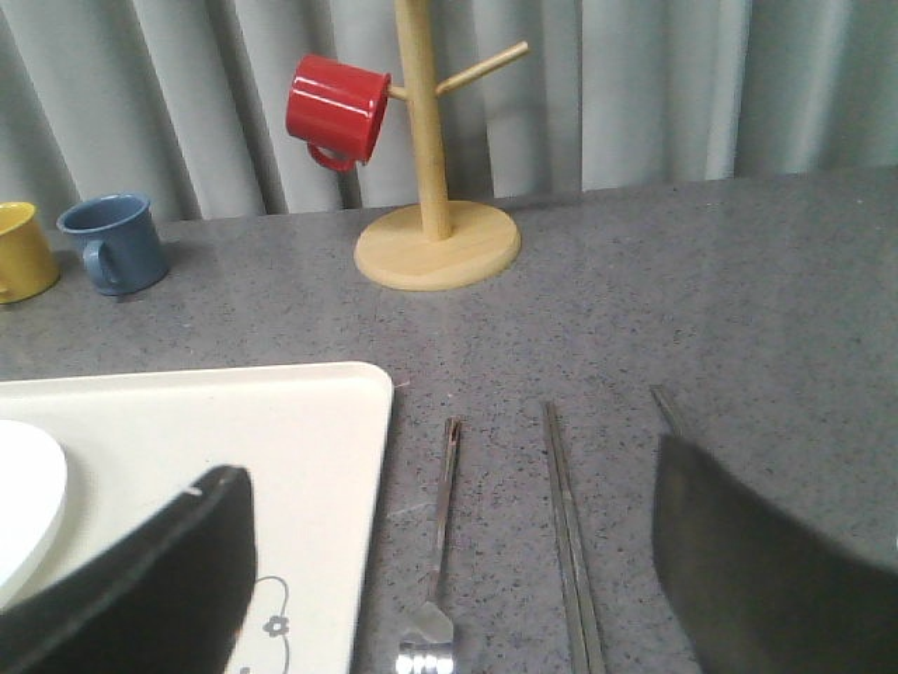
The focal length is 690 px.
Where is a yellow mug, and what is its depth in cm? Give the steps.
Pixel: (30, 270)
Edges: (30, 204), (30, 296)
Span in the image = 296 - 204 = 92 px
Real span: about 8.3 cm
Depth = focal length * real span / span in the image = 690 * 8.3 / 92 = 62.3 cm
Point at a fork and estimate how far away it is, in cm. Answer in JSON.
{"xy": [425, 642], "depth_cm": 31.7}
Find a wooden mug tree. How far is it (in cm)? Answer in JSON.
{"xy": [435, 245], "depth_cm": 60.6}
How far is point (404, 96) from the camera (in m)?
0.543
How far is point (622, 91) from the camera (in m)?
0.641
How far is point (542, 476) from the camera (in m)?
0.391
